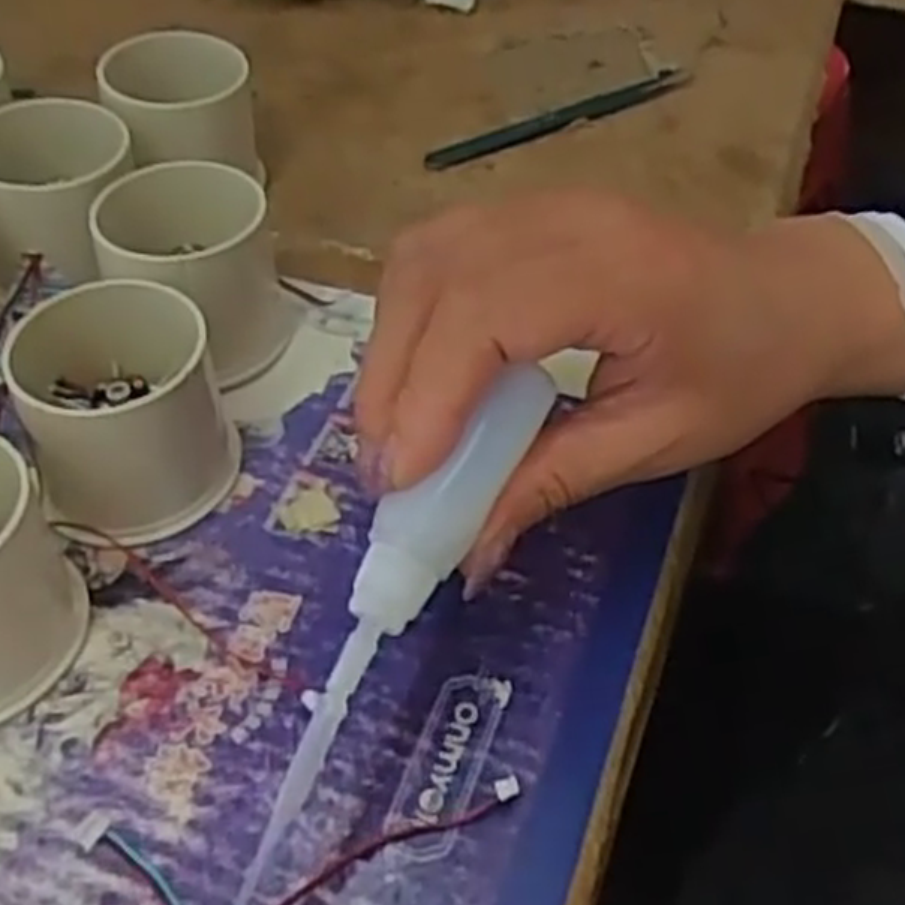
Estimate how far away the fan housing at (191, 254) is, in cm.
36.2
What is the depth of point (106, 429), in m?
0.293
